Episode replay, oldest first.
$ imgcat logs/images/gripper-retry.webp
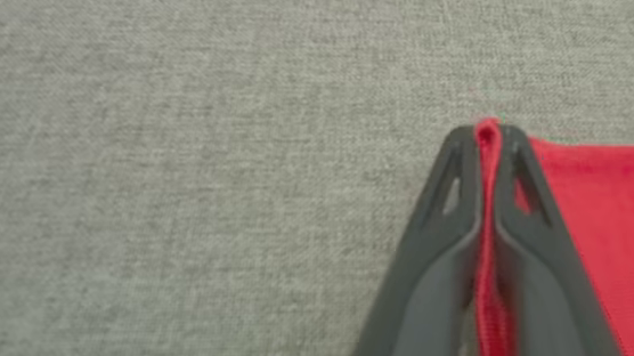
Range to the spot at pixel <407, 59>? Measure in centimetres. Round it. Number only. 13
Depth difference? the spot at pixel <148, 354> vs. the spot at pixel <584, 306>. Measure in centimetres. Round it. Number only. 4
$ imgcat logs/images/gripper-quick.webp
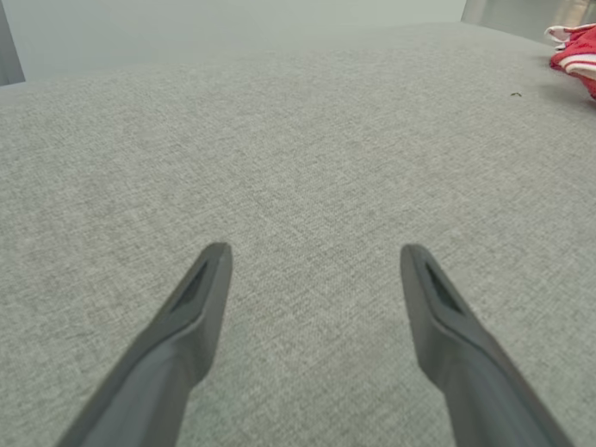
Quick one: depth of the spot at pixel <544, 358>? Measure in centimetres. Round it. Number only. 13
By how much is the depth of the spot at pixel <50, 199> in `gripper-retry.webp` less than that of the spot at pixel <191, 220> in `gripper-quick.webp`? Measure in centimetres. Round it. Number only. 3
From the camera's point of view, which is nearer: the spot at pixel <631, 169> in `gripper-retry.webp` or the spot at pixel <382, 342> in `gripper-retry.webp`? spot at pixel <382, 342> in `gripper-retry.webp`
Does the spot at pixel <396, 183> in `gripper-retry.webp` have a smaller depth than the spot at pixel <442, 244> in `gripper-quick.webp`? yes
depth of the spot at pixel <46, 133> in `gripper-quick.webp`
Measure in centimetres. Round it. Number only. 20
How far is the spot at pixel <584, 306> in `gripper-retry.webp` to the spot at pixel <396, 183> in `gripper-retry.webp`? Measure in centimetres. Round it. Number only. 6
